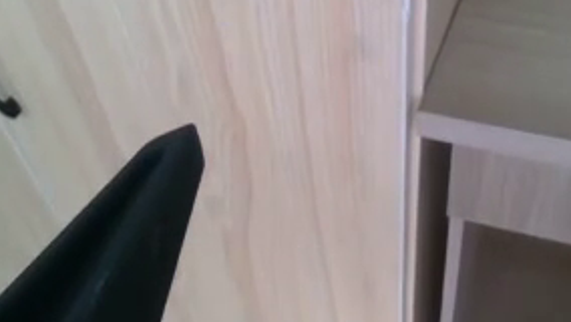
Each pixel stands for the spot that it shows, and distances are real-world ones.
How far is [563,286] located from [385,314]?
0.382 meters

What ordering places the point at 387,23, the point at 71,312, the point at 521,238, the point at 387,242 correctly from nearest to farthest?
1. the point at 71,312
2. the point at 387,23
3. the point at 387,242
4. the point at 521,238

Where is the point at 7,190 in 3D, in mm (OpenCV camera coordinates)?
(-315, 36, 813)

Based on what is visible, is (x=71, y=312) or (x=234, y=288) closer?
(x=71, y=312)

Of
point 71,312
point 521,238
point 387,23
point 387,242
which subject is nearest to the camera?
point 71,312

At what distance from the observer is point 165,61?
1.789ft

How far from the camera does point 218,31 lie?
1.642 feet

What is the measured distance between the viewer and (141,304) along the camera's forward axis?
0.107 metres

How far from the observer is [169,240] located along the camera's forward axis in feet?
0.398

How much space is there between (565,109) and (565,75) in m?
0.039

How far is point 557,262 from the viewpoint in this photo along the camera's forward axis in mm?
958

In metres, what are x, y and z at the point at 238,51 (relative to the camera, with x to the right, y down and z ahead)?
(-0.033, -0.081, 0.508)

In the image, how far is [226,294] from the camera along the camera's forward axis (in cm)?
81.0

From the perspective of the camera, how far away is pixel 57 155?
0.710 m

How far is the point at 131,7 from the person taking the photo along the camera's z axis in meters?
0.516

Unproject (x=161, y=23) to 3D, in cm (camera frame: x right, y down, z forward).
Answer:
(-9.0, -10.3, 51.6)

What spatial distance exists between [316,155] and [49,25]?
240mm

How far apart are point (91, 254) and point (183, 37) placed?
0.429m

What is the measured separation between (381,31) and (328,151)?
13.9 cm

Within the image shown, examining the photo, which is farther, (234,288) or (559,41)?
(234,288)

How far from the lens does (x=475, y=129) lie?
0.471 m

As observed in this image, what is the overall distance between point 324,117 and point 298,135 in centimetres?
3.6
